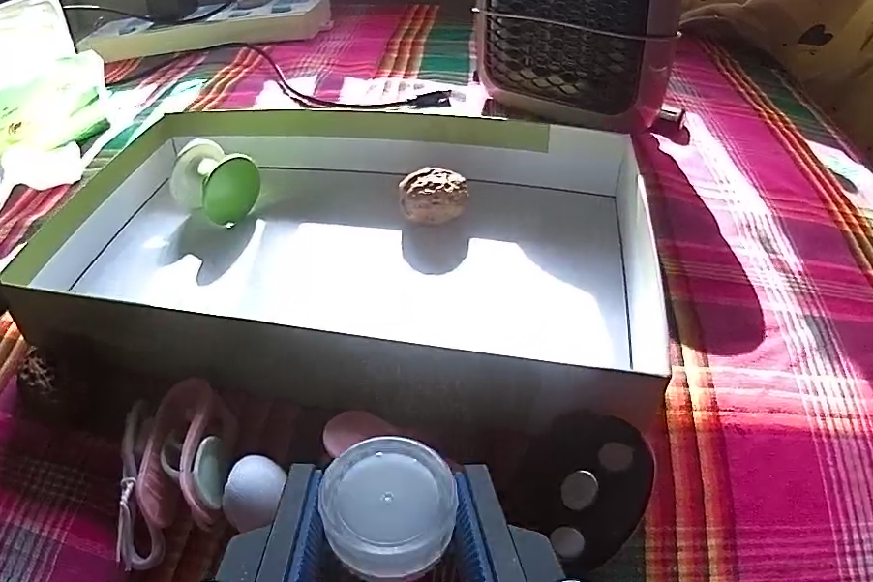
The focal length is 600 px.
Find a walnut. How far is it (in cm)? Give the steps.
Position in the image: (432, 192)
Edge pixels: (400, 195), (468, 195)
Span in pixels = 468 - 400 = 68 px
True span ≈ 2.9 cm
Distance from the camera = focal length * true span / span in pixels = 600 * 2.9 / 68 = 25.6 cm
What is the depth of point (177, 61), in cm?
46.6
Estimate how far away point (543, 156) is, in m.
0.263
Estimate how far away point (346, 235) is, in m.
0.257
